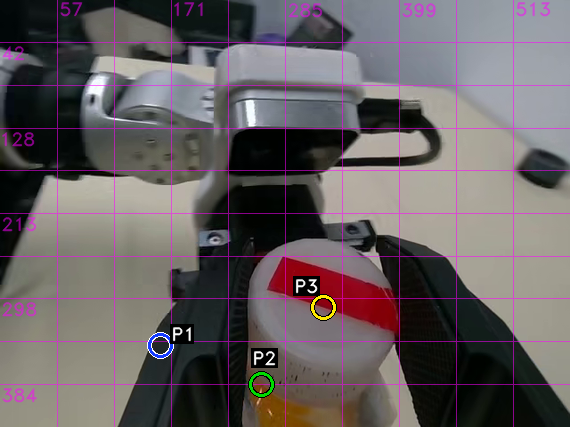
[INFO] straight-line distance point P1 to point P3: 4 centimeters
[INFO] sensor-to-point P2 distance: 10 centimeters
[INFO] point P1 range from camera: 6 centimeters
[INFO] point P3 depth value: 8 centimeters
